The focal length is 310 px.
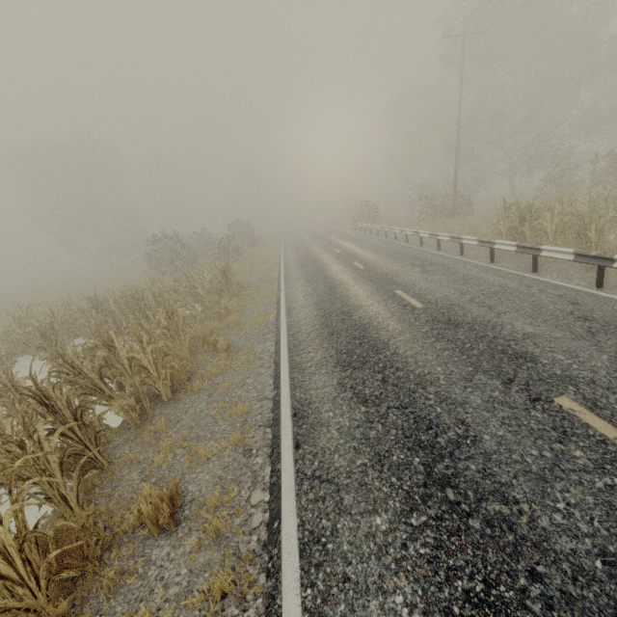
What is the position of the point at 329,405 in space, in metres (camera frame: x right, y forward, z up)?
(0.33, 4.94, -1.55)

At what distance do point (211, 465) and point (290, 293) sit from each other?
829cm

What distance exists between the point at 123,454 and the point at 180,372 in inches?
87.2

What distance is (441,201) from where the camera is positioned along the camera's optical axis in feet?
81.3

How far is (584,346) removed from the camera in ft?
16.3

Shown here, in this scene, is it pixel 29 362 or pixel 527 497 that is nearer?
pixel 527 497

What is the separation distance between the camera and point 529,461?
128 inches

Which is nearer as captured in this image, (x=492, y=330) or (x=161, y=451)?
(x=161, y=451)

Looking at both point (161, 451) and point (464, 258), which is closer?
point (161, 451)

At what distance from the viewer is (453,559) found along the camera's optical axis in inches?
102

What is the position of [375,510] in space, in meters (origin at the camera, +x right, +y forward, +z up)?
(0.68, 3.14, -2.06)

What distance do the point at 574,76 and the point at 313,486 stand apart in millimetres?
33070

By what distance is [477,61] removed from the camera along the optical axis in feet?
80.5

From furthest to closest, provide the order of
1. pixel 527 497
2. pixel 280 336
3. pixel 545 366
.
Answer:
pixel 280 336
pixel 545 366
pixel 527 497

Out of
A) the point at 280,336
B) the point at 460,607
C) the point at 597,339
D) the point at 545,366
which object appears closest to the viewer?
the point at 460,607

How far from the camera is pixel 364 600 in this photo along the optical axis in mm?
2477

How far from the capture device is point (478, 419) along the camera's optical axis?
3.94m

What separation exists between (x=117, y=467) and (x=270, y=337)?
15.0 feet

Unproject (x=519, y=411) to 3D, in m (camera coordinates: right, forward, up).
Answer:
(2.69, 3.94, -1.31)

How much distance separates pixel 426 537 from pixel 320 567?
996 millimetres

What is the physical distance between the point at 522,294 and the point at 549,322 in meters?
1.82
